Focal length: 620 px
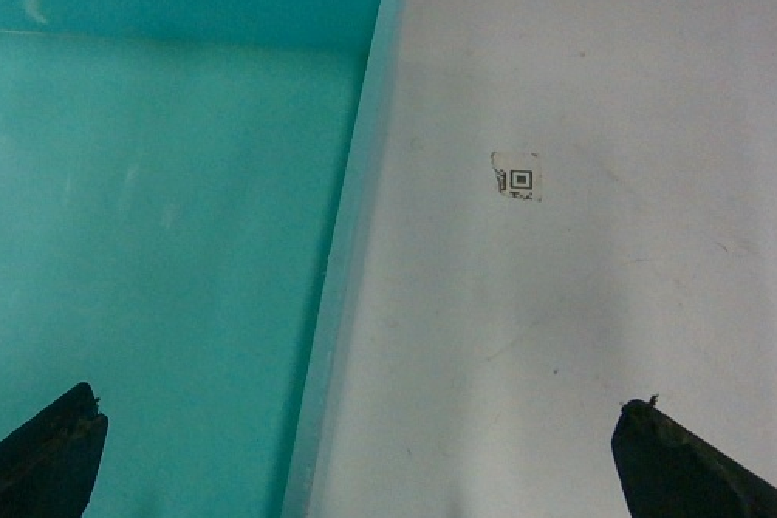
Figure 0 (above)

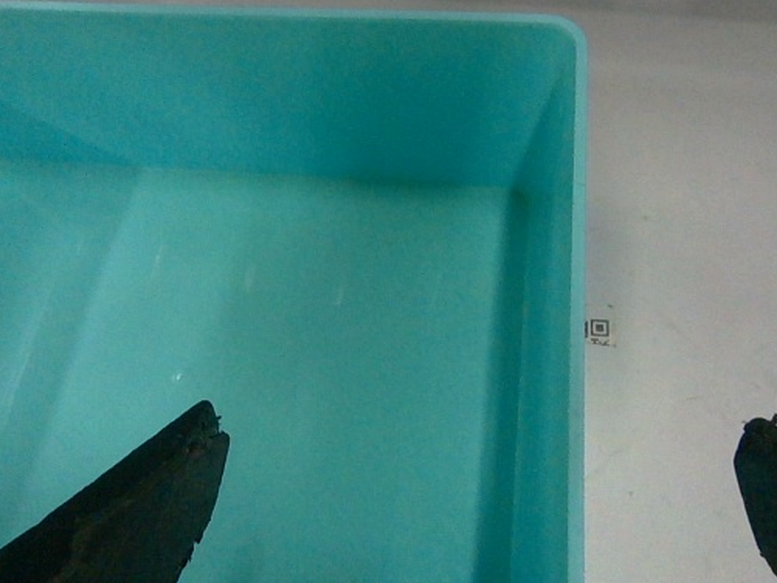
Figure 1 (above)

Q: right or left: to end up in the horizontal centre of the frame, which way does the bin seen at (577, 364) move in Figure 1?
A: left
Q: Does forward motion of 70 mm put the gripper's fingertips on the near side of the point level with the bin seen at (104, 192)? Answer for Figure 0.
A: Yes
